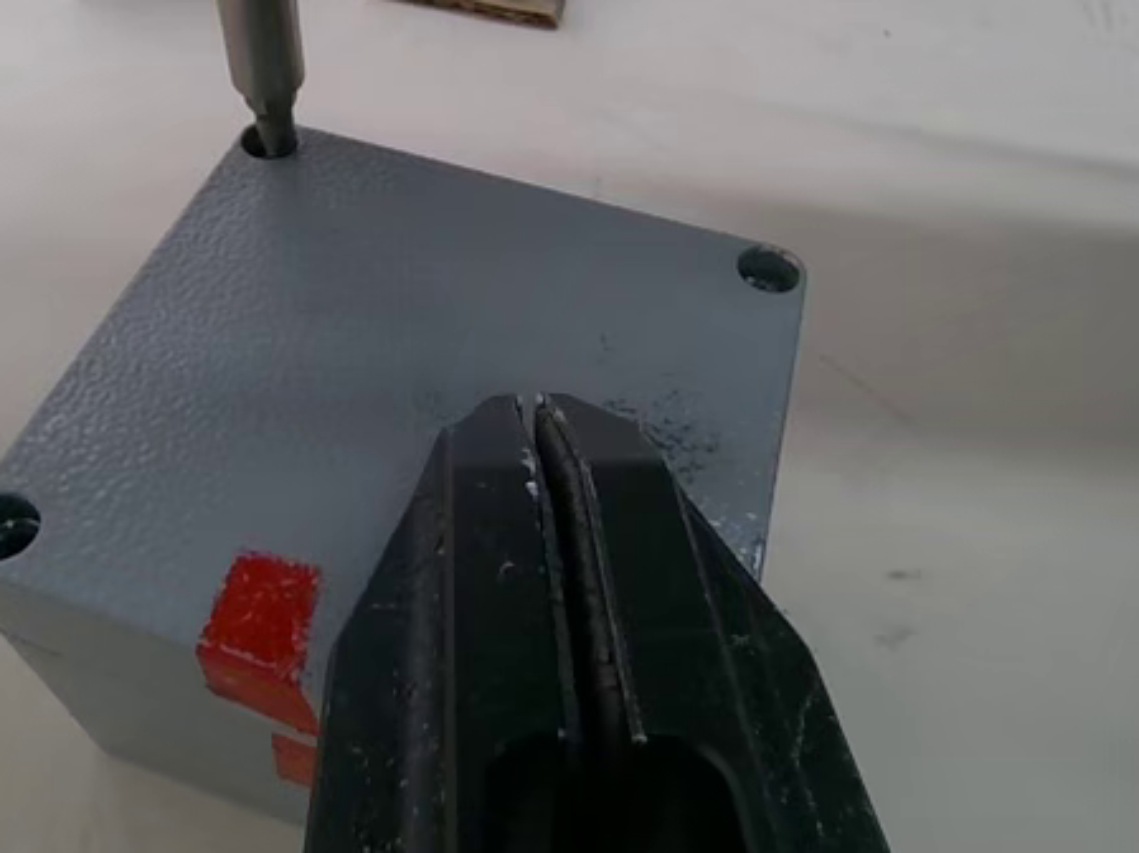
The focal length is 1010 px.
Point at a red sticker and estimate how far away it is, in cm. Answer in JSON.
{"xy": [257, 635], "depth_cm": 9.4}
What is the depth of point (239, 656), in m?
0.093
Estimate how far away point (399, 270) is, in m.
0.126
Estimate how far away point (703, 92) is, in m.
0.238
